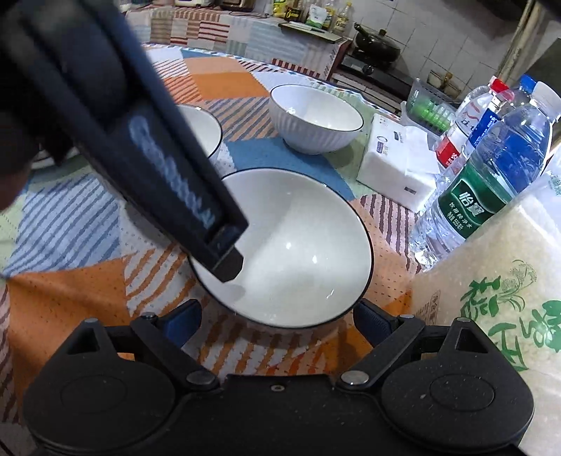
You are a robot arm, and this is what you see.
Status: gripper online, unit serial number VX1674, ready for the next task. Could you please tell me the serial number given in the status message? The serial number is VX1674.
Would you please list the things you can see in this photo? I can see a black gripper, white bowls, plastic bottles, a white packet, a pale bag with green print, a patchwork tablecloth and a black pan on a stove.
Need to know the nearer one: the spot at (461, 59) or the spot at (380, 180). The spot at (380, 180)
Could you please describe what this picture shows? A black gripper is held over a table with a colourful patchwork cloth, where white dark-rimmed bowls sit near plastic bottles and a white packet, with a kitchen stove in the background.
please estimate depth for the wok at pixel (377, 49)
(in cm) Around 98.1 centimeters
